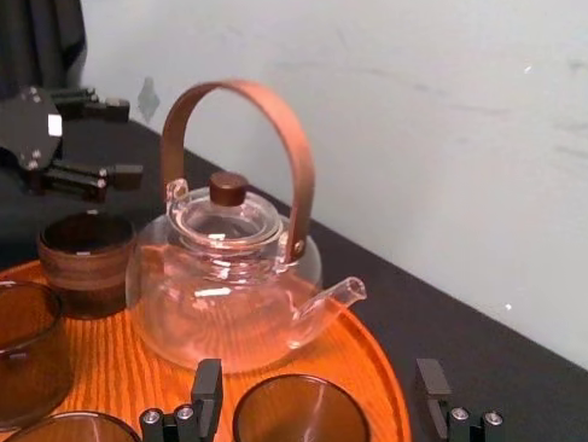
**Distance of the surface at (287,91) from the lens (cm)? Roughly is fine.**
57

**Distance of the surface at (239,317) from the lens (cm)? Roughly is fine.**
31

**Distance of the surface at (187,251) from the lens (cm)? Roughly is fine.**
32

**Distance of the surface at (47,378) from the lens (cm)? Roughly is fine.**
28

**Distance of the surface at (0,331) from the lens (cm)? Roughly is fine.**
30

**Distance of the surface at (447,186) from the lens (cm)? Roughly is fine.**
45

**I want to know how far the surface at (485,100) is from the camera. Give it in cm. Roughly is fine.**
41

